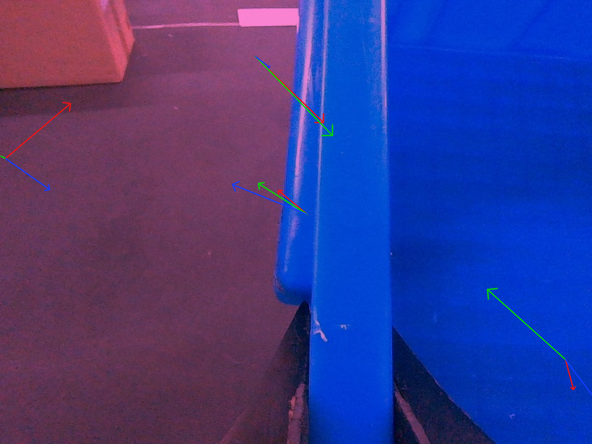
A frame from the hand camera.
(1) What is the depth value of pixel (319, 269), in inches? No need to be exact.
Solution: Approx. 3 inches.
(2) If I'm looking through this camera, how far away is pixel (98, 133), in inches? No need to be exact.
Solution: Approx. 25 inches.
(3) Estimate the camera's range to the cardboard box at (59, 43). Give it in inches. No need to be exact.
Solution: Approx. 26 inches.
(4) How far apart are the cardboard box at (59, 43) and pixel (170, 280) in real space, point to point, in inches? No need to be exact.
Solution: Approx. 21 inches.
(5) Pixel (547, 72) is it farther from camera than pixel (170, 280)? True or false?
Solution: False.
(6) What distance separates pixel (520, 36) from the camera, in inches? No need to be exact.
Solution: Approx. 10 inches.
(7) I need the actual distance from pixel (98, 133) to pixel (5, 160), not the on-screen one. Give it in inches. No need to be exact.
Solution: Approx. 5 inches.
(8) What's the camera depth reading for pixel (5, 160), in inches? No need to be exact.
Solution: Approx. 22 inches.
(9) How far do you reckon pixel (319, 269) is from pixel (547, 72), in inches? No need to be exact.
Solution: Approx. 12 inches.
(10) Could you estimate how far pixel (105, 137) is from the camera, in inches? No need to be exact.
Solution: Approx. 25 inches.
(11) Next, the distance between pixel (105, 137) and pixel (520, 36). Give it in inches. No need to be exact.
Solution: Approx. 24 inches.
